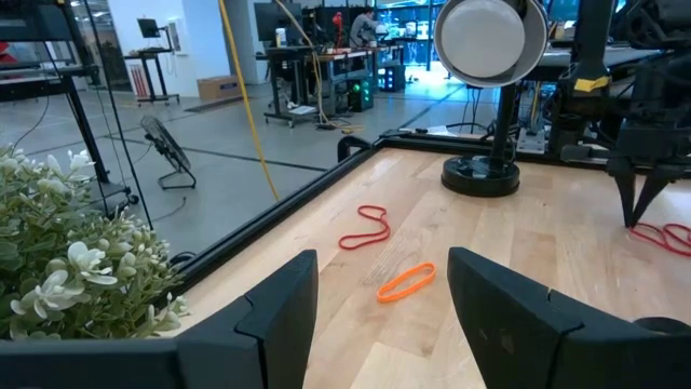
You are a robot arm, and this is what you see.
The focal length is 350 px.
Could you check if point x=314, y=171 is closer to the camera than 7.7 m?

Yes

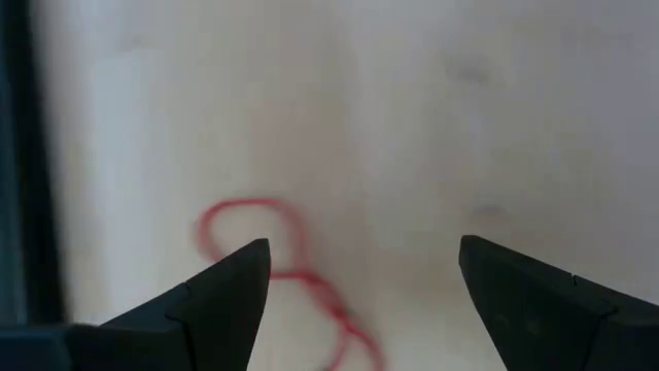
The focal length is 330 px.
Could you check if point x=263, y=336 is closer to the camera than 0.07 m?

No

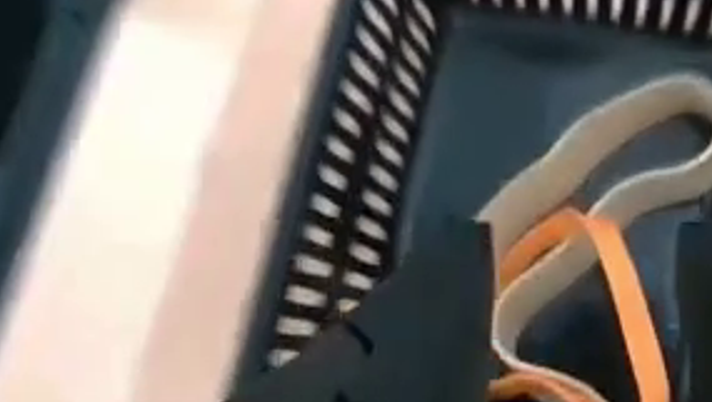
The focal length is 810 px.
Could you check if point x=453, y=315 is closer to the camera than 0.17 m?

Yes

